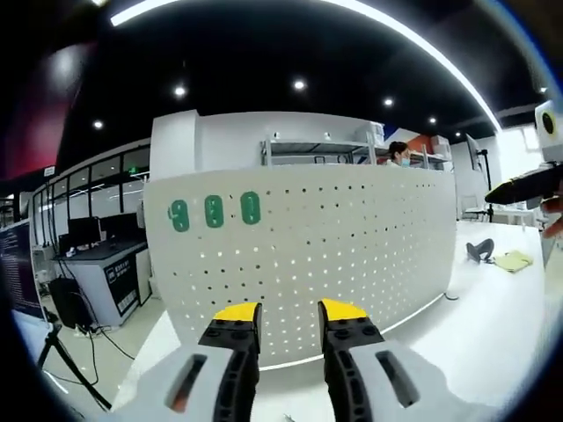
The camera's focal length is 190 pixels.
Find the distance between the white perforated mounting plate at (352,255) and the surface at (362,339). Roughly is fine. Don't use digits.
two hundred forty-three millimetres
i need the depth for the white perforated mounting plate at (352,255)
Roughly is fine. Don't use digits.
two hundred ninety-one millimetres
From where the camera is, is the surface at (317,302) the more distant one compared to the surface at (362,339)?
yes
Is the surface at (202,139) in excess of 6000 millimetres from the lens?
no
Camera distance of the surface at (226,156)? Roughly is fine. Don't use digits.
two thousand five hundred sixty-six millimetres
